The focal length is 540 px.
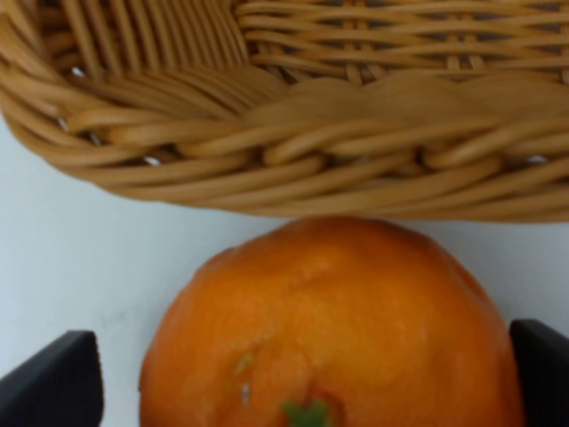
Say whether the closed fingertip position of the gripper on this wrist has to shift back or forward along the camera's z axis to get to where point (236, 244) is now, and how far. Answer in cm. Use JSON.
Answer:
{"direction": "forward", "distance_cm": 3.8}

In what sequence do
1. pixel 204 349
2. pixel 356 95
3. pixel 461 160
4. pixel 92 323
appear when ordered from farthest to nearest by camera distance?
pixel 92 323, pixel 356 95, pixel 204 349, pixel 461 160

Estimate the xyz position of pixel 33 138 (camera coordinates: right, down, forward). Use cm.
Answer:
(-4.1, -1.2, 8.8)

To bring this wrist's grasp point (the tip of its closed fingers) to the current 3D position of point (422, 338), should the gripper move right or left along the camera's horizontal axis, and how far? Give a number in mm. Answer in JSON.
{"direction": "right", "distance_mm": 20}

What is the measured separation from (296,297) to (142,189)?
0.03 meters

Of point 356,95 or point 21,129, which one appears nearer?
point 21,129

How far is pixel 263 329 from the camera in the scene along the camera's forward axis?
0.10 metres

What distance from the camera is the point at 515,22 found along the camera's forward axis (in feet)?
0.43

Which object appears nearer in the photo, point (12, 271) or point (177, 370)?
point (177, 370)

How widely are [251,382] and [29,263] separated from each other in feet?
0.32

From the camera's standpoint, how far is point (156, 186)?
0.289ft

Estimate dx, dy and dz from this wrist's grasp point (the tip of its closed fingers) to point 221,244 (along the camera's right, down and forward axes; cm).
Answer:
(-2.1, -2.1, 3.8)

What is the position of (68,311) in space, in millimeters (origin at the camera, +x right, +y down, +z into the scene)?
(-64, 28, 159)

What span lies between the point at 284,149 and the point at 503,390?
0.190ft

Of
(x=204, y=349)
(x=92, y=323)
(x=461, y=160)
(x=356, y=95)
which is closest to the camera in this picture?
(x=461, y=160)

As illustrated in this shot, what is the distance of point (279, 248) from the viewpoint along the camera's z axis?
103 mm

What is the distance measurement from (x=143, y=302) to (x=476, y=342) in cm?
9.8

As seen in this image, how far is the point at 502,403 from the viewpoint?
3.74 inches

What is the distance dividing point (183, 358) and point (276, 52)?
8.0cm

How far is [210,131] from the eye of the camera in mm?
82

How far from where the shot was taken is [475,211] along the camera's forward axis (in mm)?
81

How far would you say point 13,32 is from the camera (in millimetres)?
87

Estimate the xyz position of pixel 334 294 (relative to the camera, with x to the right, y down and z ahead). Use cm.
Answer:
(0.8, 1.4, 9.4)

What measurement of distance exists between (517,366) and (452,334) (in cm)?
2.8

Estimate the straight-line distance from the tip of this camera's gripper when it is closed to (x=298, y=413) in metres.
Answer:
0.03

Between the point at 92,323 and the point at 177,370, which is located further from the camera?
the point at 92,323

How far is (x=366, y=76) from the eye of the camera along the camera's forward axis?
13.8 centimetres
